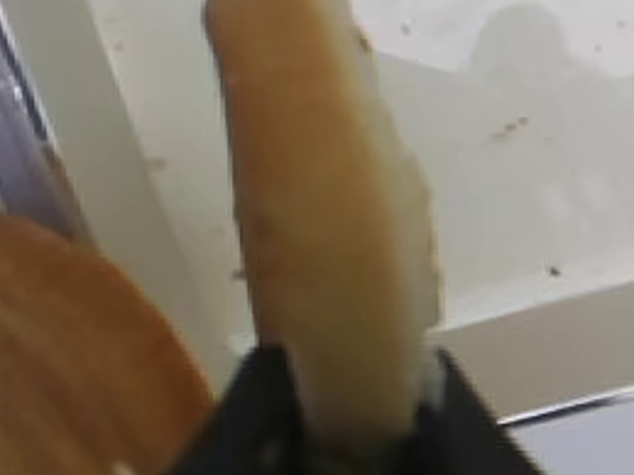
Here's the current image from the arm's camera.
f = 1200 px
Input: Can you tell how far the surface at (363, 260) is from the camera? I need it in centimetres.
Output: 10.1 cm
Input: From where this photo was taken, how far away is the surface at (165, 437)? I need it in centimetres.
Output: 18.6 cm
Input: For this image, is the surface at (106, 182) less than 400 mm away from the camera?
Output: yes
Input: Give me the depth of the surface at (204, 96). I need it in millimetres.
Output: 230 mm
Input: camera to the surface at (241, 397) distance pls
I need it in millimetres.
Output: 105 mm
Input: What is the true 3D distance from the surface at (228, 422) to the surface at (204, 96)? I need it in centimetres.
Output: 13.7 cm
